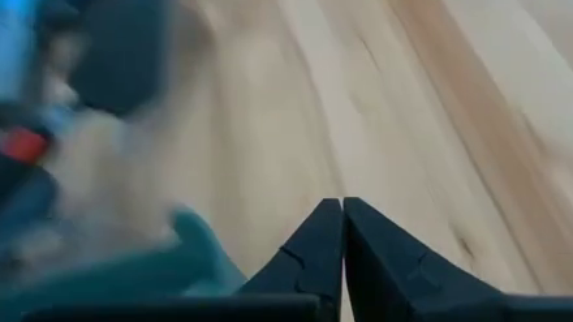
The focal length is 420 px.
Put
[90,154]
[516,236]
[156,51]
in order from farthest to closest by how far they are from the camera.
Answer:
[90,154], [156,51], [516,236]

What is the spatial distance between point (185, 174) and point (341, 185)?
0.117 metres

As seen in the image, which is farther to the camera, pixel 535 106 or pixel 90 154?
pixel 90 154

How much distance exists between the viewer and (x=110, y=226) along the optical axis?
1.009ft

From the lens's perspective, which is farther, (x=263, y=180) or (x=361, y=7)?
(x=361, y=7)

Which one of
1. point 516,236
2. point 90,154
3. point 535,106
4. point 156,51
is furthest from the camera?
point 90,154

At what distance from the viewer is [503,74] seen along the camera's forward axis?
0.262 m

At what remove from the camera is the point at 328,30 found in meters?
0.334

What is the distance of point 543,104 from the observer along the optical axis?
244 mm

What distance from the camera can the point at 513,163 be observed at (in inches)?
9.18

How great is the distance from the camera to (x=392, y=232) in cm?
8.3

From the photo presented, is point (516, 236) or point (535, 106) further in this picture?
point (535, 106)

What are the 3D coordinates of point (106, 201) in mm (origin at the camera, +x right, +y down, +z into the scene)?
(-134, 30, 320)

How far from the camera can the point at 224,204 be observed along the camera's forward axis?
28.5cm

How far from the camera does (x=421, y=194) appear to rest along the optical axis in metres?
0.243

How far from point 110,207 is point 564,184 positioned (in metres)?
0.295

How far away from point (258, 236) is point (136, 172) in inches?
4.72

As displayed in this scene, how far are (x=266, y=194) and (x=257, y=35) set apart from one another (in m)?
0.153

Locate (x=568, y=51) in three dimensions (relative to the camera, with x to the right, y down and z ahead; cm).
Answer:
(17.9, -6.9, 25.5)

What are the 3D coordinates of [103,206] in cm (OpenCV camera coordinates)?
(-13.5, 3.3, 31.8)

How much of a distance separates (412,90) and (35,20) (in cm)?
39.4

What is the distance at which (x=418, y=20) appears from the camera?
1.010ft

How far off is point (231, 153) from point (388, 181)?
0.377 feet
